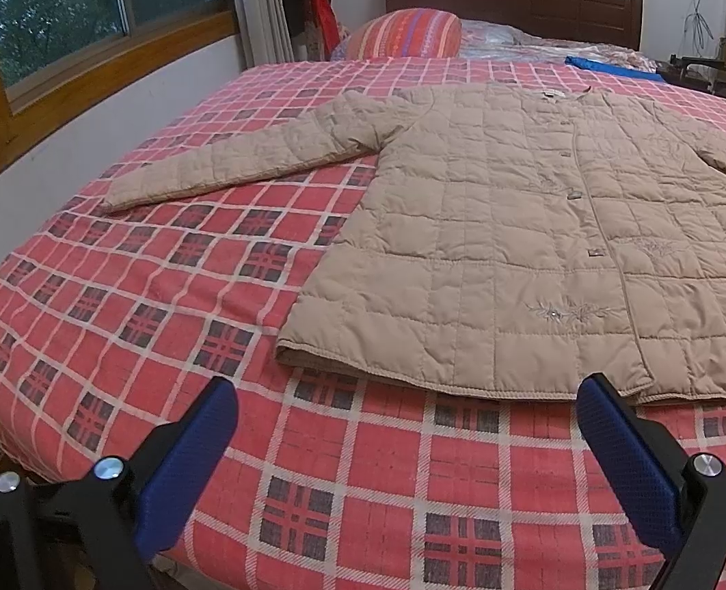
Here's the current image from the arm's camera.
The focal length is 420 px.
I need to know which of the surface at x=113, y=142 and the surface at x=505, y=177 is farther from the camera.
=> It would be the surface at x=113, y=142.
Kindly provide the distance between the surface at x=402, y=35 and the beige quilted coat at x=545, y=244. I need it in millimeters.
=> roughly 1412 mm
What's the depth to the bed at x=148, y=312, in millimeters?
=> Maybe 342 mm.
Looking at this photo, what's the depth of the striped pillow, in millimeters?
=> Somewhere near 1365 mm.
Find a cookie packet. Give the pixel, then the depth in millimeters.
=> I can't tell, because I don't see any cookie packet.
